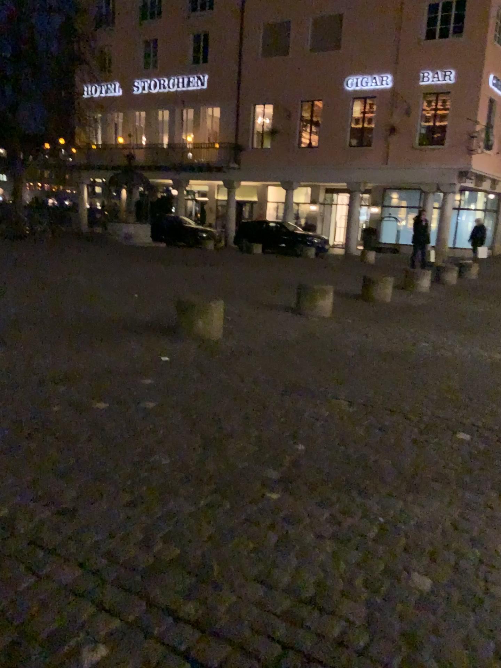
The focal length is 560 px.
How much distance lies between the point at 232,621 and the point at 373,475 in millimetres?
1281

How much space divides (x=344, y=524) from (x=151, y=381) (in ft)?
7.64

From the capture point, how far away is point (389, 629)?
1.75 meters

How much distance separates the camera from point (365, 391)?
4.25 metres

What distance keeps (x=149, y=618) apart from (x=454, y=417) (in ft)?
8.73

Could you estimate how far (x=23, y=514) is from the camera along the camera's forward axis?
92.0 inches

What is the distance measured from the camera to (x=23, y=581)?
74.6 inches

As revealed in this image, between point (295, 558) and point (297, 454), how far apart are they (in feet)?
3.18

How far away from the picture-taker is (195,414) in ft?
11.8

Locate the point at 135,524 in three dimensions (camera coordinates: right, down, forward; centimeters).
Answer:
(-46, 81, 228)

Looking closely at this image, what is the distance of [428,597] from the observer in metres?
1.91

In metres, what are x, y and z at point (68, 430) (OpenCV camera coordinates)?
(-1.06, 0.61, 3.25)

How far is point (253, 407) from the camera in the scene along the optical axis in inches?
150

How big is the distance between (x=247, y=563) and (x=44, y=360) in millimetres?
3218

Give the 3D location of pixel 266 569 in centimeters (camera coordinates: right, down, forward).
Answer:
(6, 88, 202)

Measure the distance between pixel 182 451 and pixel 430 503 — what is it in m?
1.29

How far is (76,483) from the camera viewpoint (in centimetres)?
262

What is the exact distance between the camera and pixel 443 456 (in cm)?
310
